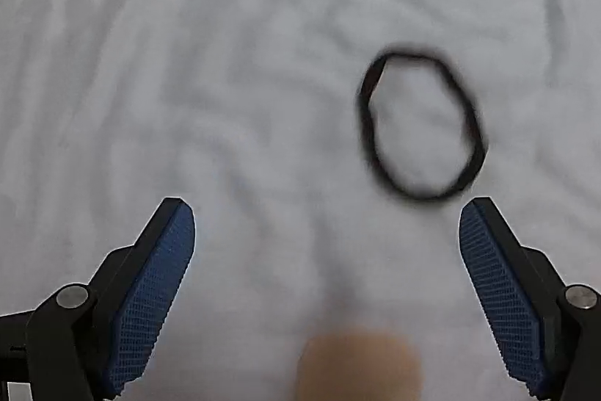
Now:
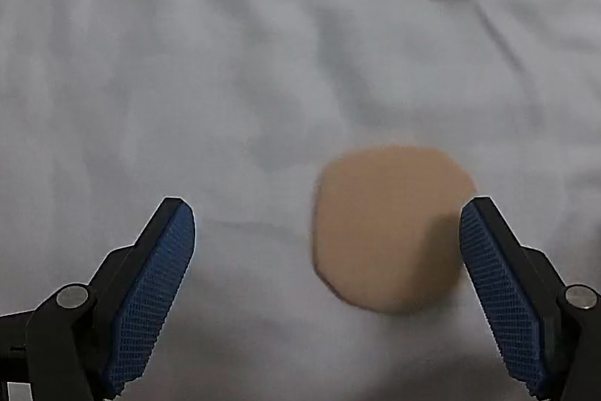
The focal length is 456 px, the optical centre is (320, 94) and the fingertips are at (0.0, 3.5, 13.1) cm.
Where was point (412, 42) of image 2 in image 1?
[388, 249]
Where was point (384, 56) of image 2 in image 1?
[363, 259]
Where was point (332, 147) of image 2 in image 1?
[315, 326]
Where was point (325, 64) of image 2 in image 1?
[315, 262]
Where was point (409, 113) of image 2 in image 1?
[378, 305]
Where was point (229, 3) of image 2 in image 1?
[244, 201]
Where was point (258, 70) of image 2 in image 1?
[264, 261]
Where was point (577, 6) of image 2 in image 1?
[537, 213]
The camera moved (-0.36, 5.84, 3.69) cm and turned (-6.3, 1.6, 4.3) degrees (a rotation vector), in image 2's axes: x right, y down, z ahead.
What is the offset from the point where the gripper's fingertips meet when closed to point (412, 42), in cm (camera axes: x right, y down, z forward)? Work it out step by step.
Match in image 1: (388, 249)
Lens distortion: small
Without the rotation = (388, 249) rotated by (6.3, -1.6, -4.3) degrees = (382, 190)
Disparity in y = 190 − 42 = 148 px
Pixels from centre = 190 − 94 = 96 px
Depth = (focal length × move down − pixels from centre × move ahead) ÷ disparity = (456 × 5.84 − 96 × 3.69) ÷ 148 = (2663.04 − 354.24) ÷ 148 = 2308.8 ÷ 148 = 15.6 cm
Right of the camera = (x − centre x) × depth ÷ focal length = (412 − 320) × 15.6 ÷ 456 = 3.1 cm
Down from the camera = (y − centre y) × depth ÷ focal length = (42 − 94) × 15.6 ÷ 456 = -1.8 cm
Offset = (right, down, depth) − fingertips = (3.1, -1.8, 15.6) − (0.0, 3.5, 13.1) = (3.1, -5.3, 2.5) cm
Between the fingers? no
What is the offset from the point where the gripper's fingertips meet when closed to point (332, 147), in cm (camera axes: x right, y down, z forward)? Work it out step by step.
Match in image 1: (315, 326)
Lens distortion: too large to triangulate
Depth by eye ≈ 13.6 cm
Right of the camera = (x − centre x) × depth ÷ focal length = (332 − 320) × 13.6 ÷ 456 = 0.4 cm
Down from the camera = (y − centre y) × depth ÷ focal length = (147 − 94) × 13.6 ÷ 456 = 1.6 cm
Offset = (right, down, depth) − fingertips = (0.4, 1.6, 13.6) − (0.0, 3.5, 13.1) = (0.4, -1.9, 0.5) cm
Between the fingers? maybe
